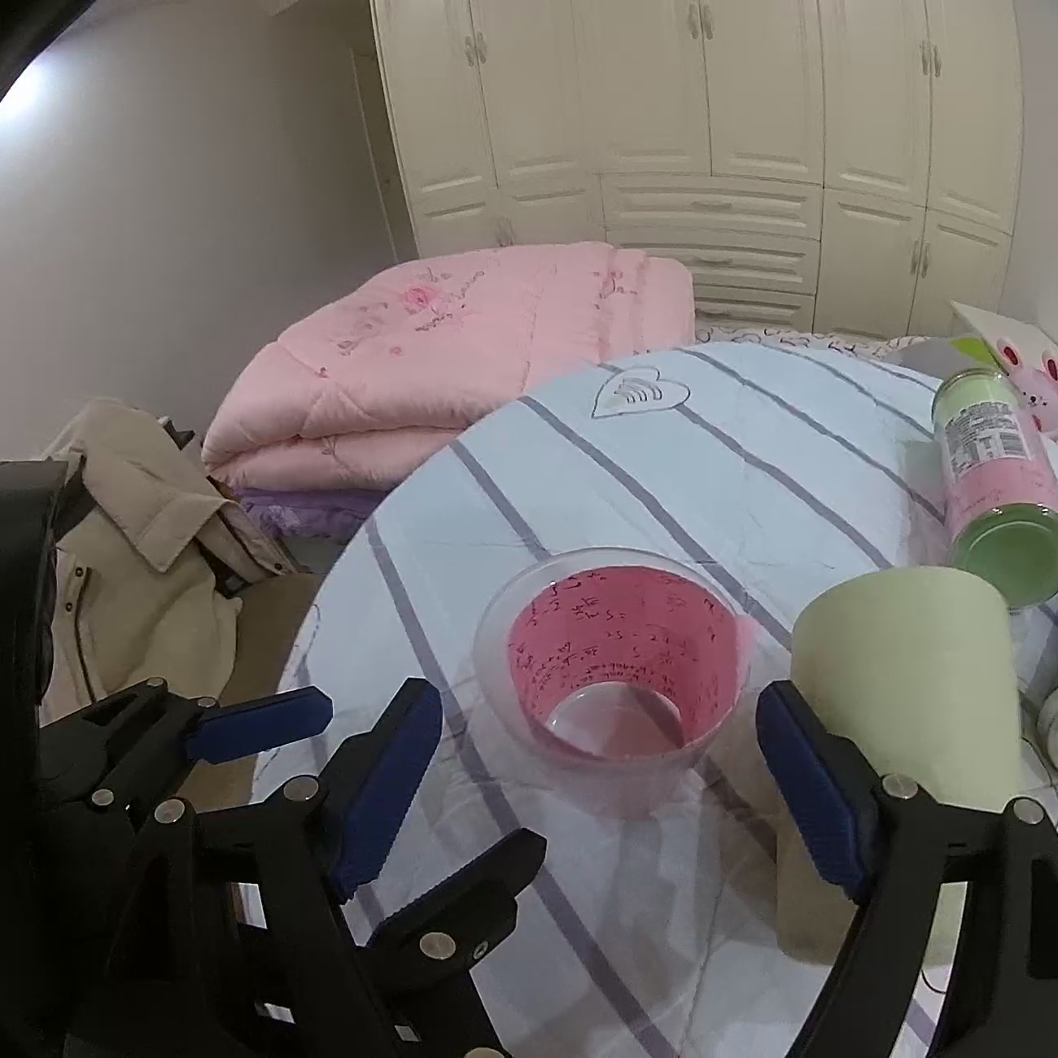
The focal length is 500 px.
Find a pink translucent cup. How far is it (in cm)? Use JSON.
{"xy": [612, 659], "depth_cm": 17.5}
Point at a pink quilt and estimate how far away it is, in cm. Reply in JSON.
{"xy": [386, 373], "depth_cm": 72.9}
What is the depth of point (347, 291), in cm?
247.7
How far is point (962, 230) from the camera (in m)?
1.18
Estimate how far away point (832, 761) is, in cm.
8.0
